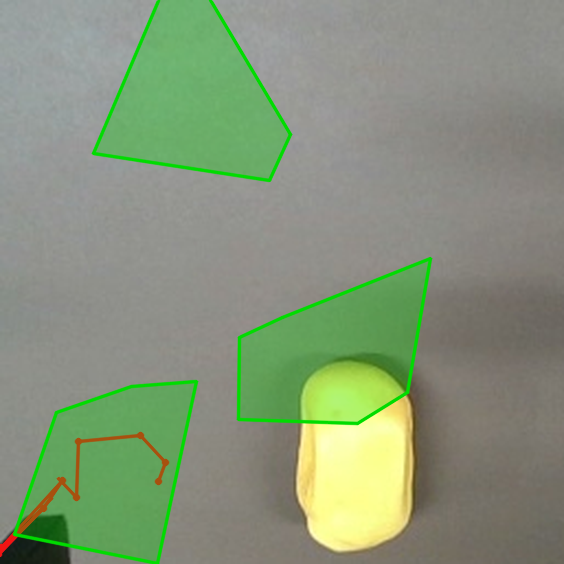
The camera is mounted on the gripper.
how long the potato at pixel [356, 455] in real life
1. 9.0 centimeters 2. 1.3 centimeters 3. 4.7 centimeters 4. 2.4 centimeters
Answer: 1.
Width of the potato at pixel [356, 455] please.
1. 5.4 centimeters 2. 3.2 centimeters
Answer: 1.
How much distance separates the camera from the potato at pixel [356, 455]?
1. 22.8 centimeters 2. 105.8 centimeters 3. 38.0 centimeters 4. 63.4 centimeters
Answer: 3.
